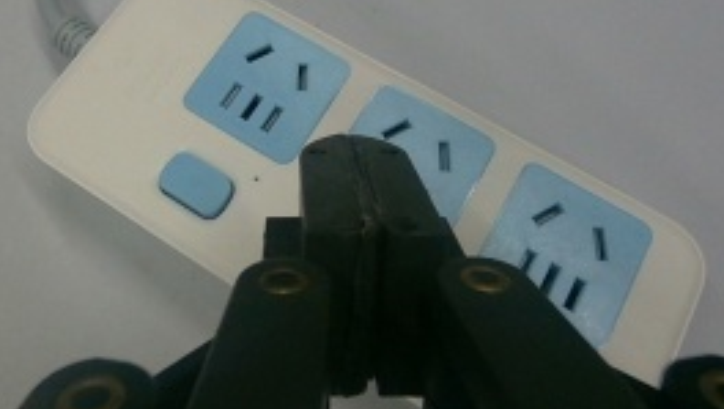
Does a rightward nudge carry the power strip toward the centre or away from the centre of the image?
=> Toward the centre.
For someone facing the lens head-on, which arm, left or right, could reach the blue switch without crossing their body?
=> Right.
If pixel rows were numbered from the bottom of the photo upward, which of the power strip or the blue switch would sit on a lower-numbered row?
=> The blue switch.
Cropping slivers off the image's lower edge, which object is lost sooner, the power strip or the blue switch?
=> The blue switch.
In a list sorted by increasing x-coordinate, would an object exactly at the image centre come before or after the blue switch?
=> After.
